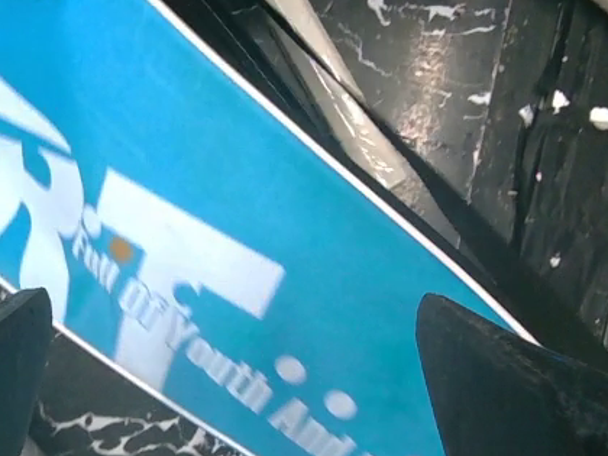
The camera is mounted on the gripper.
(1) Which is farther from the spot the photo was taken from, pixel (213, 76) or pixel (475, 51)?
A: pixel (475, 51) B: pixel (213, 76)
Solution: A
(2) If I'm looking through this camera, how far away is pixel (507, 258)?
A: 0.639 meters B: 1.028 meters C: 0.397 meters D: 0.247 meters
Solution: C
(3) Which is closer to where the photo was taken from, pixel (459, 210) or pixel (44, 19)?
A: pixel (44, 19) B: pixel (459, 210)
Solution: A
